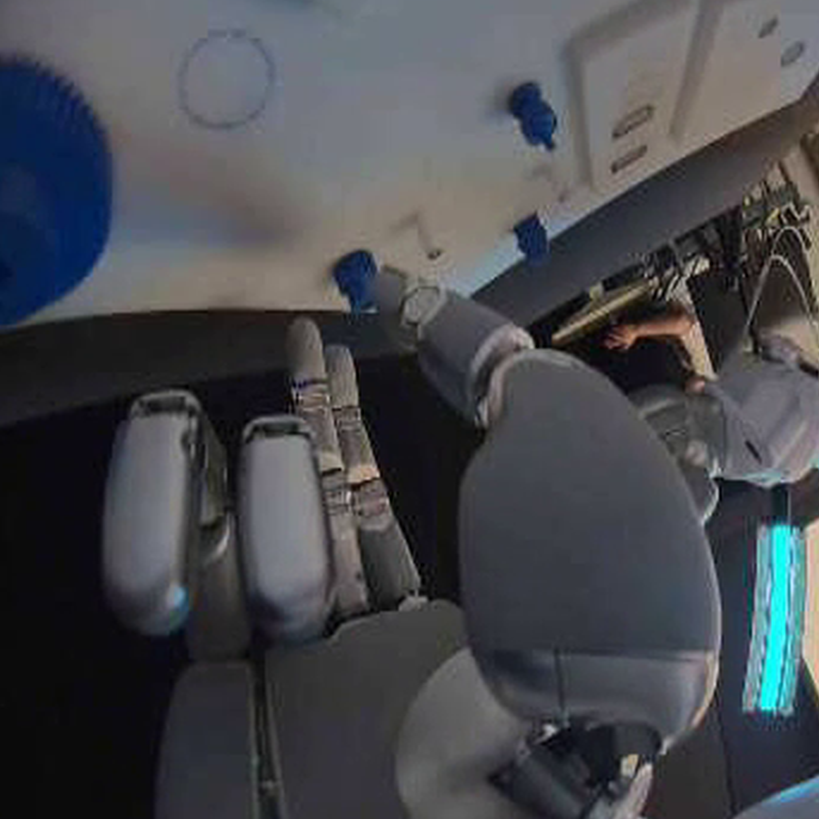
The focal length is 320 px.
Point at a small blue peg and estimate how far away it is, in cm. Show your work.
Position in the image: (359, 278)
Opposite edges: (340, 292), (379, 269)
Size in the image = √((379 − 340)² + (292 − 269)²) = 45 px
Real size ≈ 2.1 cm
Depth = focal length × real size / size in the image = 320 × 2.1 / 45 = 14.9 cm
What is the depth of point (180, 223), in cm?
7.6
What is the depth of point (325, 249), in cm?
13.3
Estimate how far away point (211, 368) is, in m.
0.19
